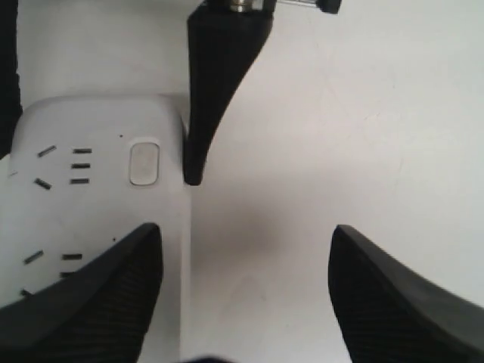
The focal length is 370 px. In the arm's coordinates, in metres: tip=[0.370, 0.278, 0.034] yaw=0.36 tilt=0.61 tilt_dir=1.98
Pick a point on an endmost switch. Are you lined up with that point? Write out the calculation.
Endmost switch: at (145, 153)
Going straight down, the gripper lands at: (245, 268)
Gap right in the picture ≈ -0.043 m
Gap up in the picture ≈ 0.046 m
Picture right, in the arm's axes = (cos(yaw), sin(yaw)) = (cos(0.36), sin(0.36)) = (0.936, 0.352)
Picture up, in the arm's axes = (-sin(yaw), cos(yaw)) = (-0.352, 0.936)
Move = gap right × picture right + gap up × picture up = -0.043 × (0.936, 0.352) + 0.046 × (-0.352, 0.936) = (-0.056, 0.028) m
Goal = tip + move = (0.370, 0.278) + (-0.056, 0.028) = (0.314, 0.306) m
Distance to move = √((-0.056)² + 0.028²) = 0.063 m
Lined up (within 0.02 m)? 0.063 ≥ 0.02, so no
